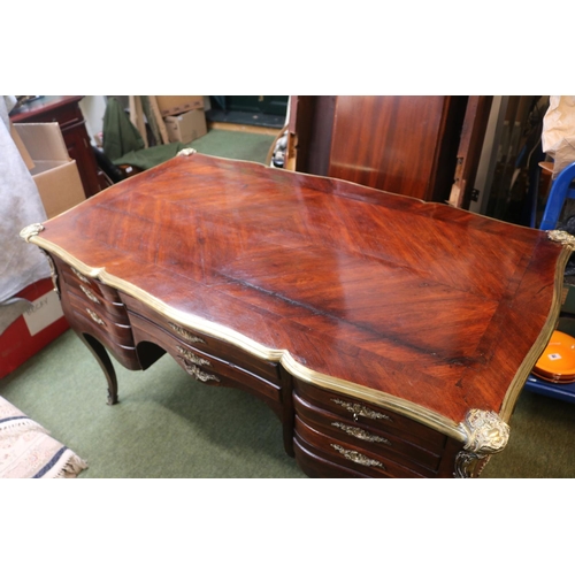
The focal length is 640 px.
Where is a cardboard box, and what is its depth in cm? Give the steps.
Position in the image: (50, 166)
Opposite edges: (30, 124), (69, 208)
Apparent size = √((69 - 30)² + (208 - 124)²) = 93 px
Actual size ≈ 41.1 cm
Distance = focal length · actual size / apparent size = 640 · 41.1 / 93 = 282.8 cm
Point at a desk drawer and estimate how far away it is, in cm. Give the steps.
Position in the image: (206, 342)
Opposite edges: (122, 300), (278, 377)
Apparent size = √((278 - 122)² + (377 - 300)²) = 174 px
Actual size ≈ 47.0 cm
Distance = focal length · actual size / apparent size = 640 · 47.0 / 174 = 172.9 cm
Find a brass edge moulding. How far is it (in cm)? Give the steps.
Position in the image: (266, 353)
Opposite edges: (31, 239), (466, 439)
Apparent size = √((466 - 31)² + (439 - 239)²) = 479 px
Actual size ≈ 111.2 cm
Distance = focal length · actual size / apparent size = 640 · 111.2 / 479 = 148.6 cm
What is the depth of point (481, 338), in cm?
155.0
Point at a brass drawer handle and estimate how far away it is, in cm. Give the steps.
Position in the image: (360, 434)
Opposite edges: (331, 423), (390, 444)
Apparent size = √((390 - 331)² + (444 - 423)²) = 63 px
Actual size ≈ 15.5 cm
Distance = focal length · actual size / apparent size = 640 · 15.5 / 63 = 157.5 cm
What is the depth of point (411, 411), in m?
1.405
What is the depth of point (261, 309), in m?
1.670
